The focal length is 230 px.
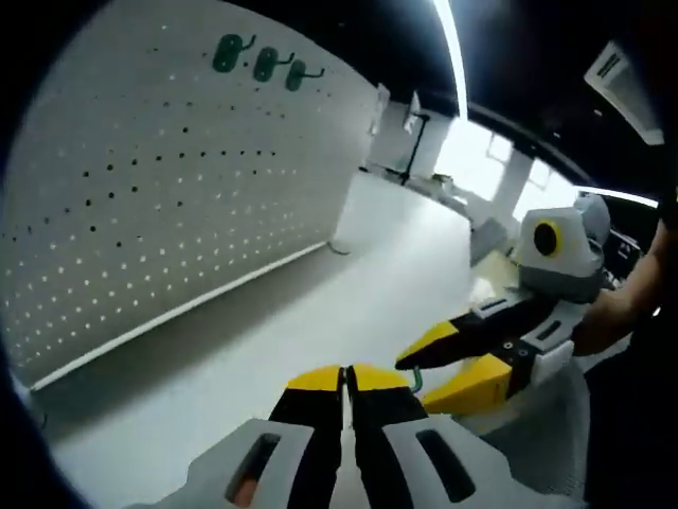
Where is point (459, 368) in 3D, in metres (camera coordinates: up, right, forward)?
(-0.182, 0.195, 0.308)

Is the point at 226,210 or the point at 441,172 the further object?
the point at 441,172

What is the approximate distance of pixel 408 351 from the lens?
13.7cm

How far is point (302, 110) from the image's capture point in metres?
0.26

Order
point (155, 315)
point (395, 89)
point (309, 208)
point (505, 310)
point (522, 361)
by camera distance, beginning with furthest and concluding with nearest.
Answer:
point (395, 89), point (309, 208), point (155, 315), point (505, 310), point (522, 361)

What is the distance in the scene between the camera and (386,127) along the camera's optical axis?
4.47 m

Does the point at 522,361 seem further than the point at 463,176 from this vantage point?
No

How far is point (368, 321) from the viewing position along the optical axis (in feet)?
1.16

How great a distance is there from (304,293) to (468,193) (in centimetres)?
529.7

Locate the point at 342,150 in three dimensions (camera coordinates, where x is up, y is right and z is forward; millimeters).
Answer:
(205, 0, 389)

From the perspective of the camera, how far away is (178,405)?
0.486ft

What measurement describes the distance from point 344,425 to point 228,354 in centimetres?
15.8

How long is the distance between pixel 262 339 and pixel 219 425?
130mm

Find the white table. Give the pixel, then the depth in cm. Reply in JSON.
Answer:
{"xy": [265, 340], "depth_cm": 26.6}

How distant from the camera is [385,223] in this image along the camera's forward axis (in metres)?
0.81

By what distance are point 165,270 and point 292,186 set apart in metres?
0.22

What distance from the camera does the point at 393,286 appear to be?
1.519ft

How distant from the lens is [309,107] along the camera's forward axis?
0.26 m
